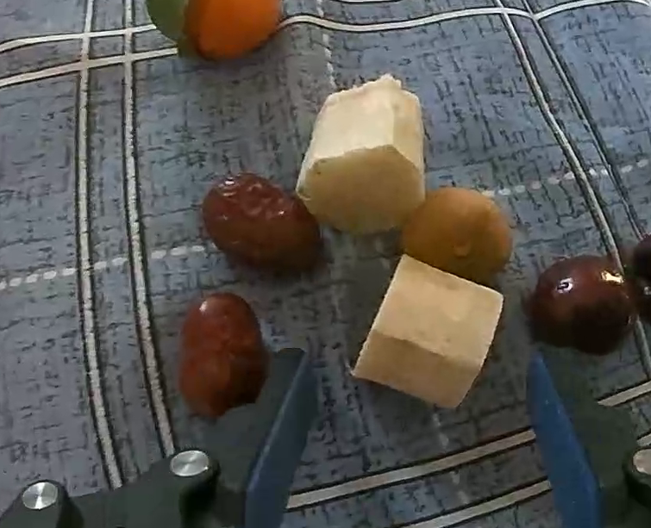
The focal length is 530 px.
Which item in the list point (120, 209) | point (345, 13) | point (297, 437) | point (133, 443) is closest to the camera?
point (297, 437)

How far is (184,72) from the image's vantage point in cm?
16.1

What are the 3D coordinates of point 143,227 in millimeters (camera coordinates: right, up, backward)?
(-52, 9, -144)

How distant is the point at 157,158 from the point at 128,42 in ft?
0.16

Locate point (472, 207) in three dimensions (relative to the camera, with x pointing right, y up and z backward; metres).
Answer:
(0.036, 0.014, -0.127)

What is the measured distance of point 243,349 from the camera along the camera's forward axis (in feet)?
0.39

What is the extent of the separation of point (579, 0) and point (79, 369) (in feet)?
0.72

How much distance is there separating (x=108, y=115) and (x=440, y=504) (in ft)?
0.48

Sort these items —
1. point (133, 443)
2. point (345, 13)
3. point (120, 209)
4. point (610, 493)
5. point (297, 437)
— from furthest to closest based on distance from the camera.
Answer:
point (345, 13), point (120, 209), point (133, 443), point (297, 437), point (610, 493)

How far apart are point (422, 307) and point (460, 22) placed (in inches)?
4.52

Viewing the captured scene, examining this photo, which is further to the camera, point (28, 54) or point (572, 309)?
point (28, 54)

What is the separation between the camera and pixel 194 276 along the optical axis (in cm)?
14.0

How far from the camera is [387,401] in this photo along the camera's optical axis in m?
0.13

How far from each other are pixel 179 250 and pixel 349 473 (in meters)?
0.07

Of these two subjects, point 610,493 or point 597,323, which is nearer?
point 610,493

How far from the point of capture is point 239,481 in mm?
79

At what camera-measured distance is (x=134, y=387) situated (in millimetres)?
129

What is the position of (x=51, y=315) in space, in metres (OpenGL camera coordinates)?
(-0.077, -0.015, -0.133)

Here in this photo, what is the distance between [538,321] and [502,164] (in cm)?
5.3

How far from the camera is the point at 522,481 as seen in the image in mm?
123

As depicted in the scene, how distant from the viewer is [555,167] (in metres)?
0.15

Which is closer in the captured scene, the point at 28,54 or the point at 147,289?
the point at 147,289

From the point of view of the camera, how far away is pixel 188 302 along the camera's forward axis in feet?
0.45
